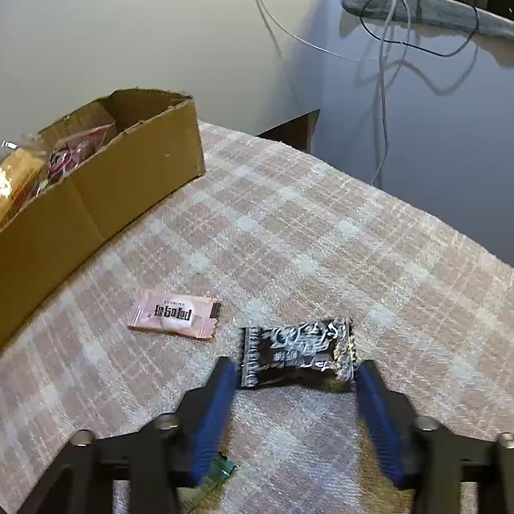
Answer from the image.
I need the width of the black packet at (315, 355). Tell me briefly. The black packet at (315, 355) measures 1.0 inches across.
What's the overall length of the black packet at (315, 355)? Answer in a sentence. The object referred to as the black packet at (315, 355) is roughly 1.9 inches long.
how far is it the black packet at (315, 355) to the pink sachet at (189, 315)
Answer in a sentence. Taking depth into account, the black packet at (315, 355) and the pink sachet at (189, 315) are 2.4 inches apart.
